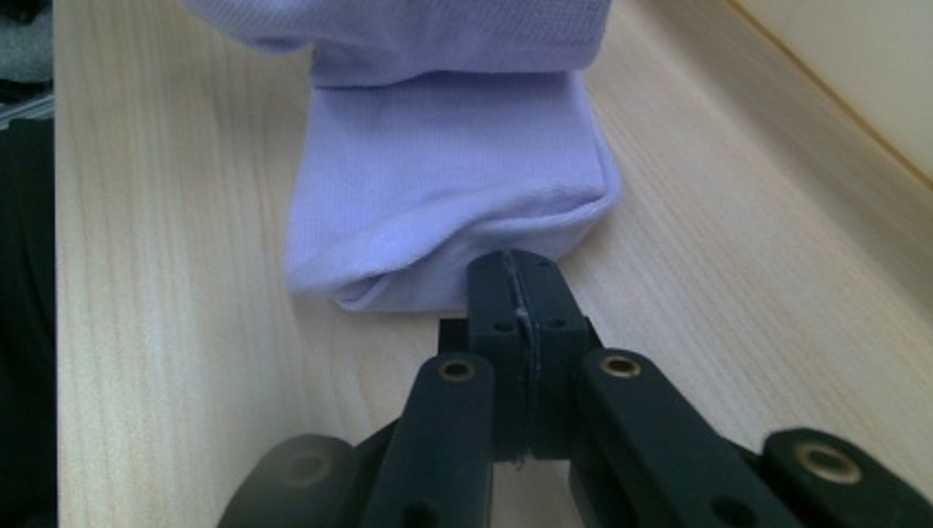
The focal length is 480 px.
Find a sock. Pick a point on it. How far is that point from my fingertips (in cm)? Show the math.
Where the fingertips would meet: pixel (503, 291), depth ≈ 11.2 cm
Sock: pixel (458, 168), depth ≈ 10.3 cm
Ahead = object depth - fingertip depth = 10.3 - 11.2 = -0.9 cm
Right of the fingertips ≈ -1.0 cm
Down from the fingertips ≈ -2.7 cm
Distance = √(ahead² + right² + down²) = √((-0.9)² + (-1.0)² + (-2.7)²) = 3.0 cm
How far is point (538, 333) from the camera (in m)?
0.07
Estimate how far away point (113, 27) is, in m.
0.18
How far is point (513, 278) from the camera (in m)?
0.08
